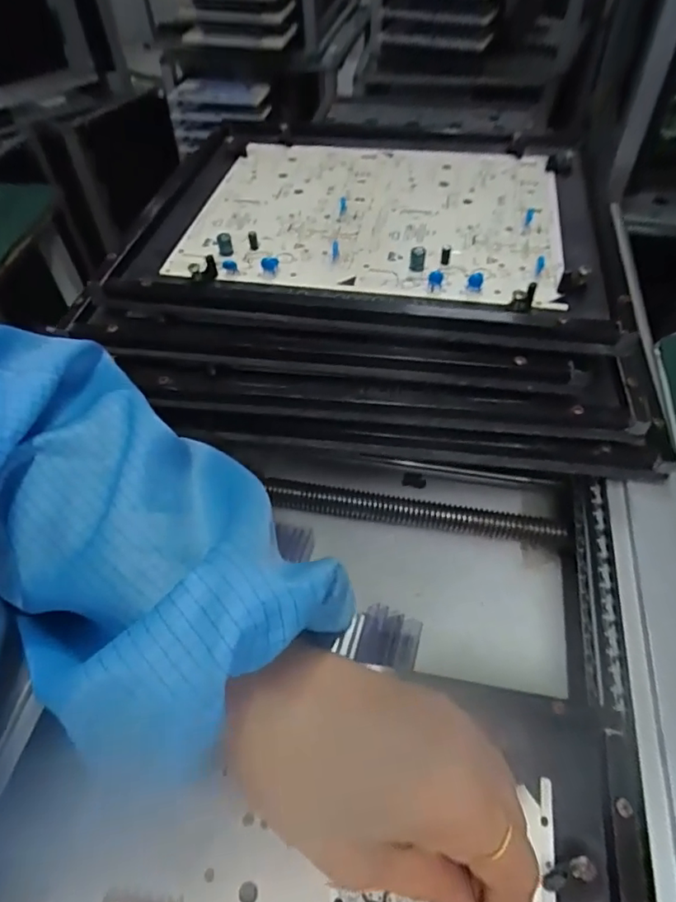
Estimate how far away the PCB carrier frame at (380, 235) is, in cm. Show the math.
Endpoints: (100, 289), (637, 337)
True size ≈ 39.3 cm
Size in the image = √((637 - 100)² + (337 - 289)²) = 539 px
Focal length ≈ 550 px
Distance from the camera = focal length × true size / size in the image = 550 × 39.3 / 539 = 40.1 cm
